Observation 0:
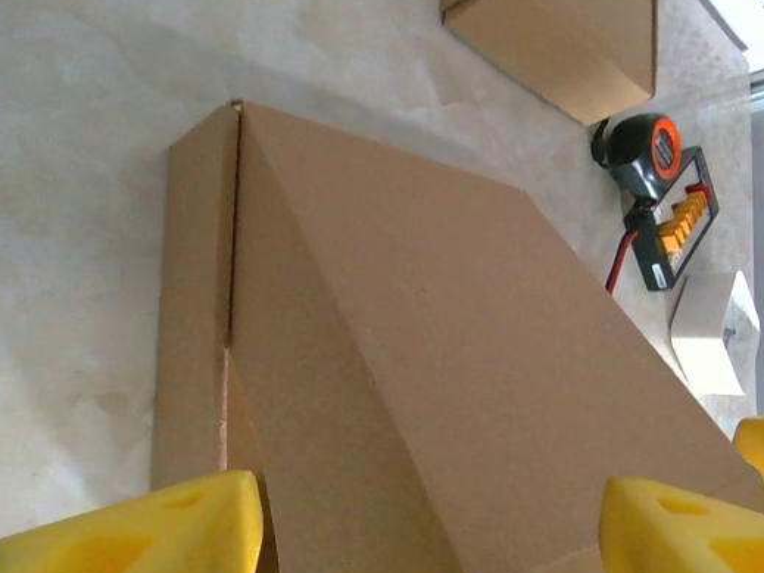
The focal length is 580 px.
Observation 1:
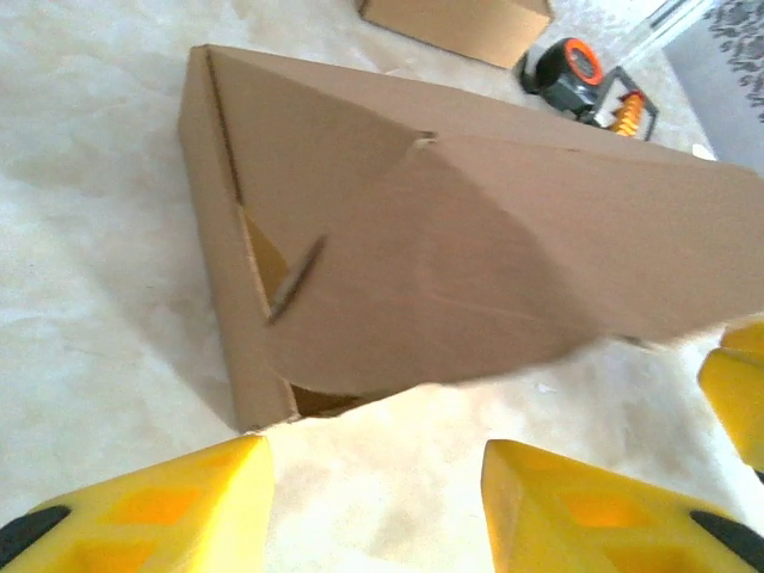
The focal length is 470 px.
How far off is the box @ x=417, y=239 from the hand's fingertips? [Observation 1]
0.049 m
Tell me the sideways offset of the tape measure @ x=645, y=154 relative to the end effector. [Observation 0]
right by 0.150 m
